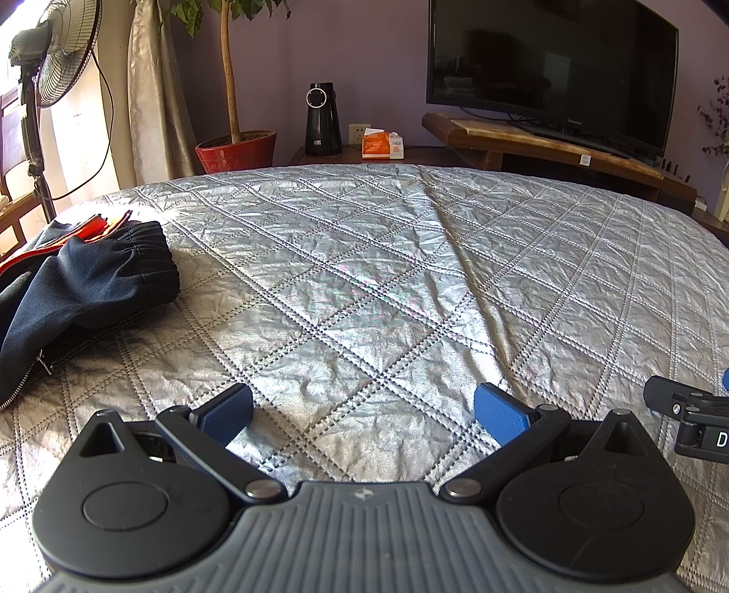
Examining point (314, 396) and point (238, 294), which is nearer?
point (314, 396)

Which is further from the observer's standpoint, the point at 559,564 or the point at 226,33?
the point at 226,33

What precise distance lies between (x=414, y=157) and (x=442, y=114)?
253mm

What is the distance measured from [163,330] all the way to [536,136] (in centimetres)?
107.4

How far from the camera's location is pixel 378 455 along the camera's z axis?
5.25 inches

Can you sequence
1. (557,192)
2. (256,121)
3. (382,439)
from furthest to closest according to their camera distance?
(256,121)
(557,192)
(382,439)

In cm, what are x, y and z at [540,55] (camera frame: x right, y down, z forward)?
(57.3, -81.8, 74.4)

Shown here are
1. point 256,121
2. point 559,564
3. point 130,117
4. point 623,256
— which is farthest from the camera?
point 256,121

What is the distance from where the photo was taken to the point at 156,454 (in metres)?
0.081

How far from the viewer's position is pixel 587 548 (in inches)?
1.37

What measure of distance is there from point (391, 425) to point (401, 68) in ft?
4.351

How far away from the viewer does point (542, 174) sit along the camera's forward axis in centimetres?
88.6

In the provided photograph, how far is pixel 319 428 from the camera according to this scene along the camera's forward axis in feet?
0.472

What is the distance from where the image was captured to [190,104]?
1028 mm

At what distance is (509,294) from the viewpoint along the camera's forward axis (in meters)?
0.220

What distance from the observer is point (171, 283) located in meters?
0.197

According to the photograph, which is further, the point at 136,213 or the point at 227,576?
the point at 136,213

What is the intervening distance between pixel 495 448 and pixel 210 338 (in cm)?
16.5

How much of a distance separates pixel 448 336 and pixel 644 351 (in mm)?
147

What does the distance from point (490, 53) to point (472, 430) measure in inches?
43.41

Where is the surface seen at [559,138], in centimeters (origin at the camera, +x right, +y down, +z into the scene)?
(63.9, -55.5, 85.9)

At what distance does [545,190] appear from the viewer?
40.8cm

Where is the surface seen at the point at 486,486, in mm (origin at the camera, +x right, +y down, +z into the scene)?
(25, 35, 57)
